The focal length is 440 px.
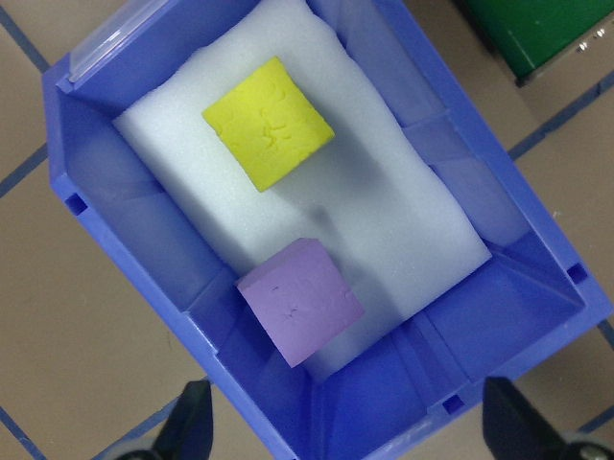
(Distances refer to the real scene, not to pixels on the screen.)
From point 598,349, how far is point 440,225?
0.179 metres

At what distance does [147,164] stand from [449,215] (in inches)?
8.79

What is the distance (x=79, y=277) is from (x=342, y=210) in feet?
0.762

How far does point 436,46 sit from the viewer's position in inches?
13.59

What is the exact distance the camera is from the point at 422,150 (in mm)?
312

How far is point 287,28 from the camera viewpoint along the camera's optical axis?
30.7 centimetres

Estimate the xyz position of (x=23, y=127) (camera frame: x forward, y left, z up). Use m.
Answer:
(0.366, 0.237, 0.085)

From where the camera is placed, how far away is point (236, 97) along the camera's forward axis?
10.95 inches

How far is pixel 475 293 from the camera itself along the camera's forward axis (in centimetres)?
31.2

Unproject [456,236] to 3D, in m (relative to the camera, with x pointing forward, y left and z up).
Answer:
(0.331, -0.108, -0.004)

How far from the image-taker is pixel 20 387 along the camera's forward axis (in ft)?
1.286

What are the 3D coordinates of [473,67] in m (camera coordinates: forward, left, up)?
(0.347, -0.127, 0.128)

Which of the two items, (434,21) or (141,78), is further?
(434,21)

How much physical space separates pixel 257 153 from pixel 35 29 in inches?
9.19

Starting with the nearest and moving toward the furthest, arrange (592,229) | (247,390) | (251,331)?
(247,390), (251,331), (592,229)

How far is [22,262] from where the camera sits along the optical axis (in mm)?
379

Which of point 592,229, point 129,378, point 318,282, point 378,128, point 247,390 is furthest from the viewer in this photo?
point 129,378

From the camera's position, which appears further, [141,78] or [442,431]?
[442,431]

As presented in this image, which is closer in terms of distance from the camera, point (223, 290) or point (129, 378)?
point (223, 290)

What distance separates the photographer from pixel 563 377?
0.372 meters

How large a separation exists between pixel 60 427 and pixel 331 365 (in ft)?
0.835

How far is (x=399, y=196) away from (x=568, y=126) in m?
0.149

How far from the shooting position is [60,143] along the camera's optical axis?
23.8cm
